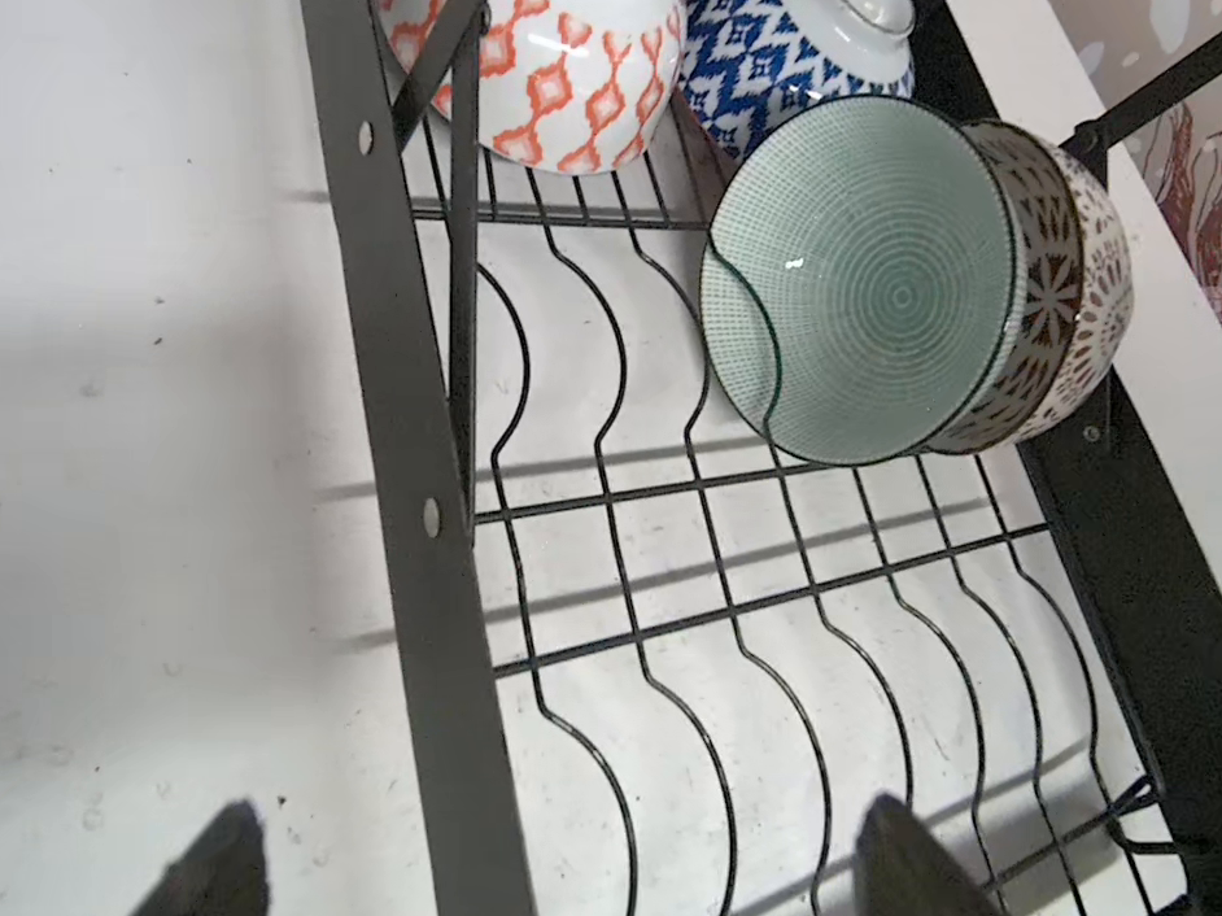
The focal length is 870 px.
Looking at the teal bowl at (860, 266), how wide is it? -> 109 mm.
Say the depth of the teal bowl at (860, 266). -> 303 mm.
